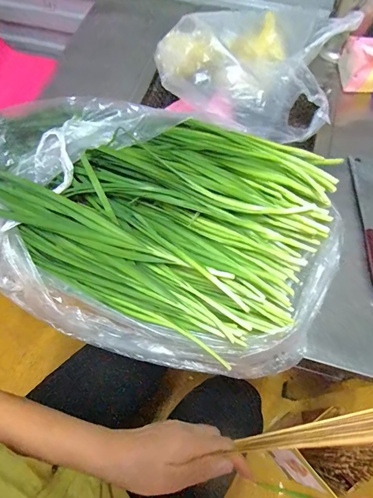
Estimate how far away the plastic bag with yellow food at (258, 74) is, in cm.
61.6
